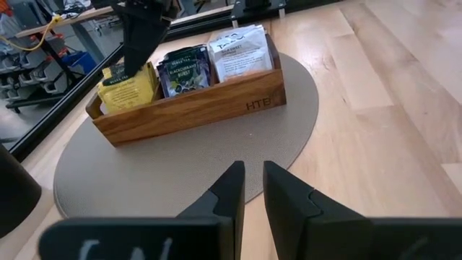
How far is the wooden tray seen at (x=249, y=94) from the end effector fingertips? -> 18 centimeters.
